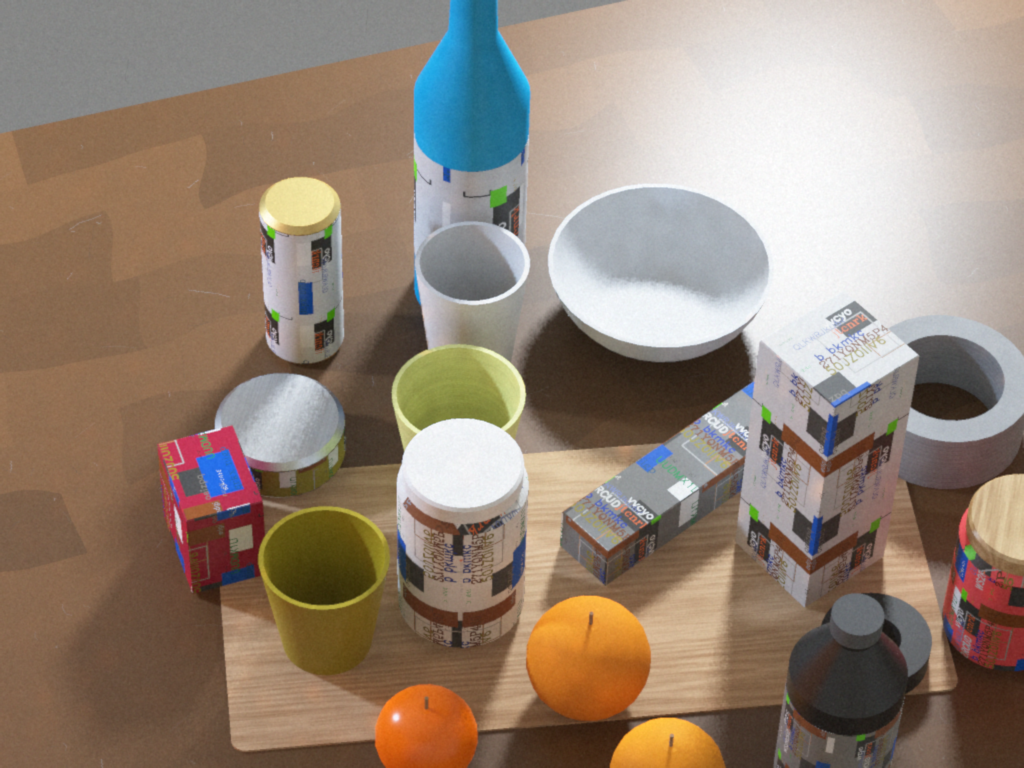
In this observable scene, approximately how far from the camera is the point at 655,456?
2.041 m

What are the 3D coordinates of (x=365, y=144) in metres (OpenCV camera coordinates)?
(-0.106, -0.174, 2.281)

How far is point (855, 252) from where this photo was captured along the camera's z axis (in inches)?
87.38

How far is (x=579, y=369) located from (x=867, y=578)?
25.6 cm

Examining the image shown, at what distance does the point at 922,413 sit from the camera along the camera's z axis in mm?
2121

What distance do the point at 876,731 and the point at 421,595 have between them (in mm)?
304

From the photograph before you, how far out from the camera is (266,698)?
6.400 ft

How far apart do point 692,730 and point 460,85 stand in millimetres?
445

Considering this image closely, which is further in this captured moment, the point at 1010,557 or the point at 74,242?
the point at 74,242

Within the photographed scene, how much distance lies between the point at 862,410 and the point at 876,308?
30.9 cm

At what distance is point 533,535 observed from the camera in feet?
6.697

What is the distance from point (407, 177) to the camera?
2.259 m

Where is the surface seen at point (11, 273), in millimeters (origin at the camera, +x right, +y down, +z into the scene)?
(-349, -77, 2188)

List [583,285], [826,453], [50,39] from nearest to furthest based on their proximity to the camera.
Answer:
[826,453]
[583,285]
[50,39]

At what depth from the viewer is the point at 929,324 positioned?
6.913 feet

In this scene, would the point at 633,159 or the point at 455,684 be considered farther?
the point at 633,159

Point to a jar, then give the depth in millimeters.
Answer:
(462, 533), 1888 millimeters

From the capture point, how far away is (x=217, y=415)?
2.061 m
